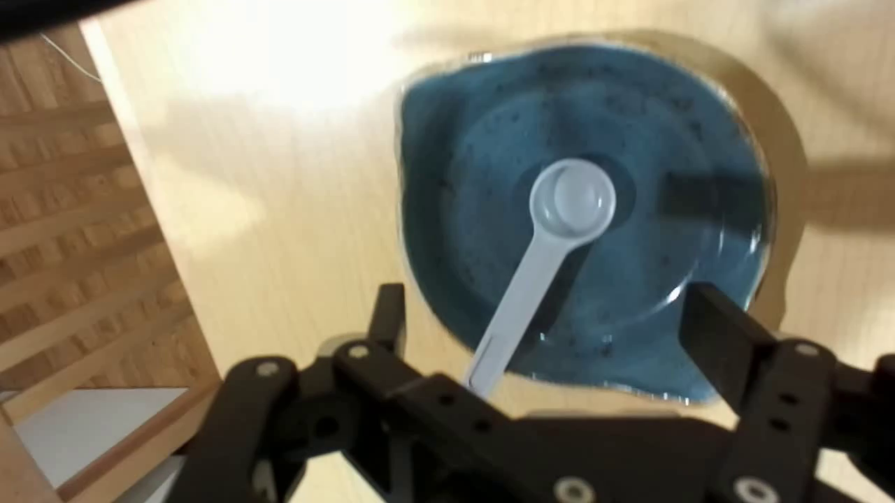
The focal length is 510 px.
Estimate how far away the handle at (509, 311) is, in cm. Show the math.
Physical span: about 1.9 cm
Opposite edges: (498, 305), (529, 322)
Apparent span = sqrt((529 - 498)^2 + (322 - 305)^2) = 35 px
Distance from the camera = focal length * physical span / apparent span = 510 * 1.9 / 35 = 27.7 cm
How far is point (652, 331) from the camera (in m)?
0.29
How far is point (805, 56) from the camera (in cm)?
23.4
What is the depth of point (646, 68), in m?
0.23
